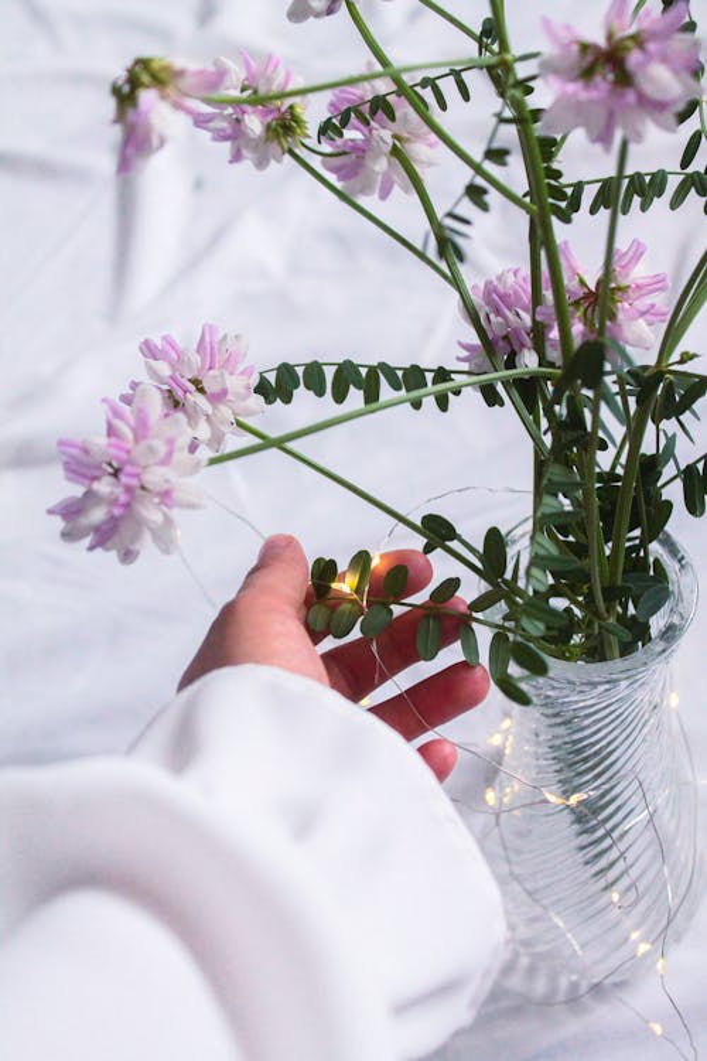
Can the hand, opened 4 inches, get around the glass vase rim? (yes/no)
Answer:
yes
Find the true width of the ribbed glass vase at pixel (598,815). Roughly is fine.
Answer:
3 inches wide.
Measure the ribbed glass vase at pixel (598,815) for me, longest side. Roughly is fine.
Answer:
It measures roughly 7 inches.
